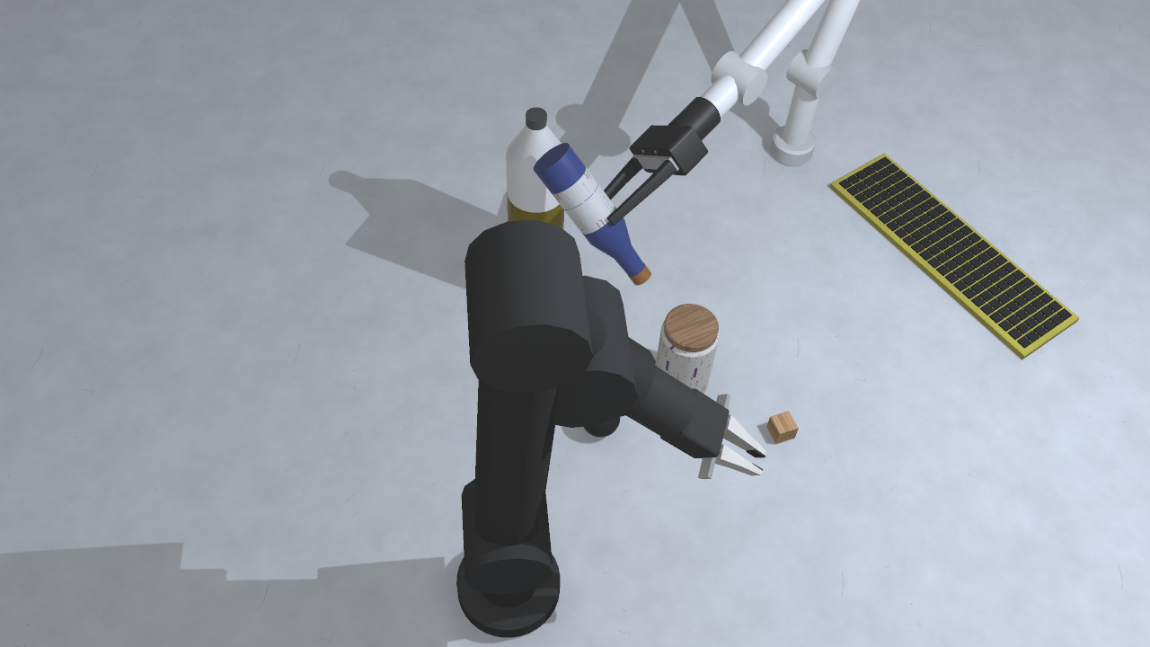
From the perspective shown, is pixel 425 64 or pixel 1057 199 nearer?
pixel 1057 199

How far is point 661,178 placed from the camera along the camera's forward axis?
4.995 ft

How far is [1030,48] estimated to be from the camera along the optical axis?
6.971ft

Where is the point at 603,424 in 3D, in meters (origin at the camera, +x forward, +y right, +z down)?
(1.547, 0.040, 0.143)

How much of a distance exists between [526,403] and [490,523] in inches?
10.29

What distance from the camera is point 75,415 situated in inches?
62.25

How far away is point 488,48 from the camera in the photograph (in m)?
2.076

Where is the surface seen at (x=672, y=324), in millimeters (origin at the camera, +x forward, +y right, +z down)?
(1528, 136, 2)

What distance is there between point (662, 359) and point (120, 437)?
781 millimetres

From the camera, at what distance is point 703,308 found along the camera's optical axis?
5.074 feet

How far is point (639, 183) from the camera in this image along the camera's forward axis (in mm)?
1883

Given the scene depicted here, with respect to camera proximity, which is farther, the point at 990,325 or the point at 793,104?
the point at 793,104

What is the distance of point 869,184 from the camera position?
73.86 inches

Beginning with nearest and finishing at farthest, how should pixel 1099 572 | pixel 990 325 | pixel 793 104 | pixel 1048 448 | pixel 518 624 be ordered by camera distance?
1. pixel 518 624
2. pixel 1099 572
3. pixel 1048 448
4. pixel 990 325
5. pixel 793 104

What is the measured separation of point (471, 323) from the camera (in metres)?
0.919

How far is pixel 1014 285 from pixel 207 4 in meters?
1.567

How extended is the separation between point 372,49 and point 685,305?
892 mm
